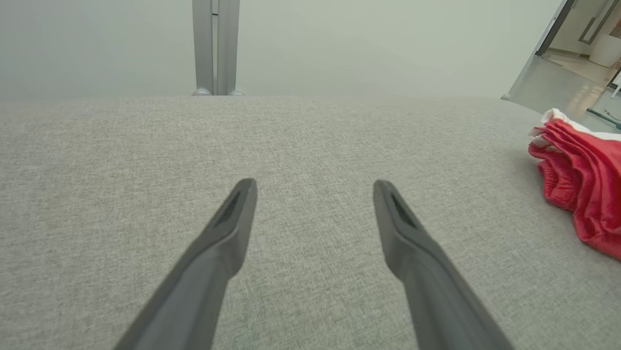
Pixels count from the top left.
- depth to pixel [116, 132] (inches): 8.4
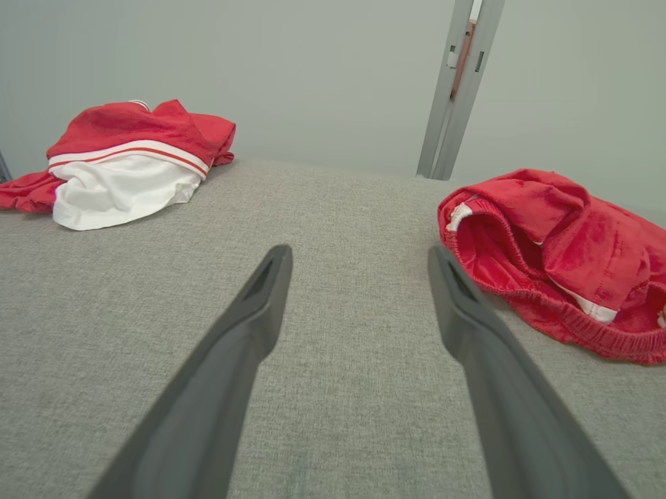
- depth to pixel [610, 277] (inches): 8.6
